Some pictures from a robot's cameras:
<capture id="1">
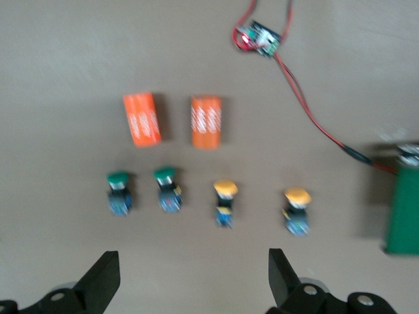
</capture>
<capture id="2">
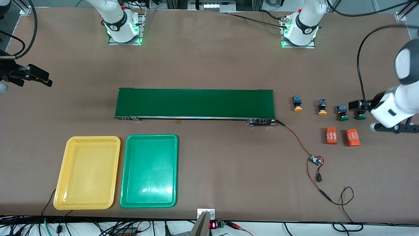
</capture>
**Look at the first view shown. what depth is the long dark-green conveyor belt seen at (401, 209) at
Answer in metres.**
approx. 0.377 m

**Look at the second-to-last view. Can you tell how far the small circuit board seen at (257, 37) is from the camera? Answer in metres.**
approx. 0.373 m

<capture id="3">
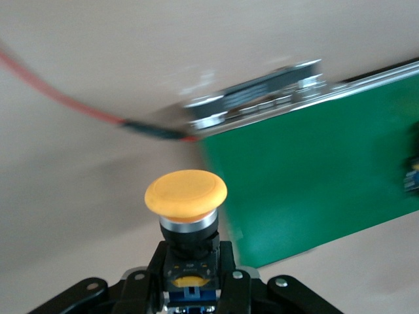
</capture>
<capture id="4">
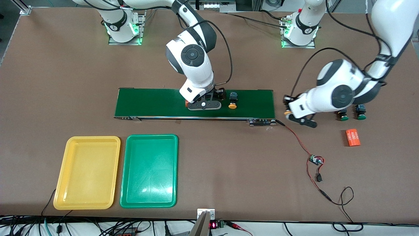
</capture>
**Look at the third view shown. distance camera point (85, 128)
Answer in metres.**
approx. 0.242 m

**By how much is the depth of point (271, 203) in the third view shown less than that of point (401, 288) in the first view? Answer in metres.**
0.273 m

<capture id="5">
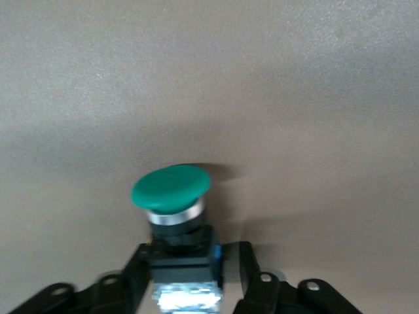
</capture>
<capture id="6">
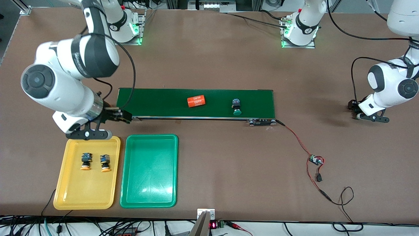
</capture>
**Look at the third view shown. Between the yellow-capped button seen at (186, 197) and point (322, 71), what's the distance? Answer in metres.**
approx. 0.230 m

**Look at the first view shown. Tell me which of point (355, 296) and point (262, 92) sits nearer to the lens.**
point (355, 296)

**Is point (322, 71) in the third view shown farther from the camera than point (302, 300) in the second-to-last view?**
yes

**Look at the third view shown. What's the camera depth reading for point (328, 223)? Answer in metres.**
approx. 0.248 m

